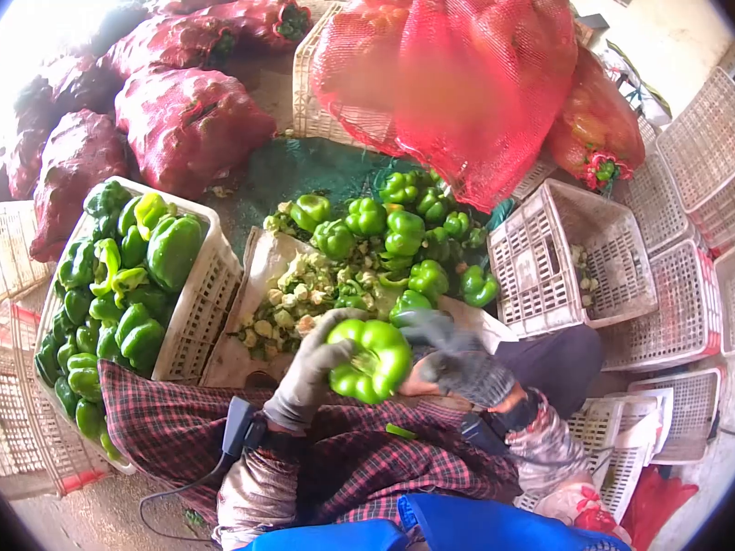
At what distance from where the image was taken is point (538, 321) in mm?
567

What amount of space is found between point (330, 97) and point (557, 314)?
24.67 inches

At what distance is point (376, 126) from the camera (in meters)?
0.49

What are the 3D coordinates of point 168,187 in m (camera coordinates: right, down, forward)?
(-0.525, -0.226, 0.584)

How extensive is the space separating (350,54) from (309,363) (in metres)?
0.47

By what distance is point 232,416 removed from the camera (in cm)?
25.8

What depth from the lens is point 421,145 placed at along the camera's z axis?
0.48 meters

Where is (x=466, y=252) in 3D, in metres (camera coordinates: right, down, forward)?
(0.284, -0.065, 0.772)

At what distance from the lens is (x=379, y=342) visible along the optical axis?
28.3 centimetres

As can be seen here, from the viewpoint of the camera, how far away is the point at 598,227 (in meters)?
0.74

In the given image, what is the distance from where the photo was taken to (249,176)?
781mm

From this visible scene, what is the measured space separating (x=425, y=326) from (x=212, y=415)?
30.2cm

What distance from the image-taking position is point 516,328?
648 millimetres

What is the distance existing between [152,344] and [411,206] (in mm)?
695

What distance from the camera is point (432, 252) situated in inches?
28.65

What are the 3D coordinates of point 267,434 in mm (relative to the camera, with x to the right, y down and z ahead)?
(-111, 182, 268)
